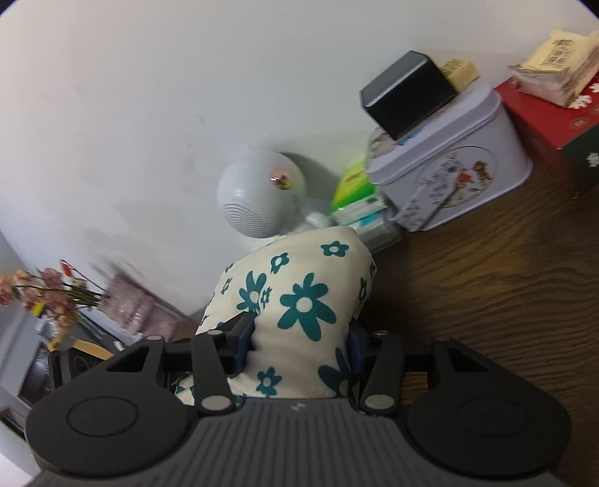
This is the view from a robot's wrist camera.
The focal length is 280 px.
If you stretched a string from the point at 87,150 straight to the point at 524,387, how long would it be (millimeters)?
553 mm or so.
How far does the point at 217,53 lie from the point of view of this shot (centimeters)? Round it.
Depth: 19 cm.
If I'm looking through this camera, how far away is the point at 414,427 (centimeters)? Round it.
About 5 cm from the camera.
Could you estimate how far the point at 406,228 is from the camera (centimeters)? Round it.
About 20 cm from the camera.
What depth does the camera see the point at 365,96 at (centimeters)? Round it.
It's roughly 15 cm from the lens.
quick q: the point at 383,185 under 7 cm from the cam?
No.
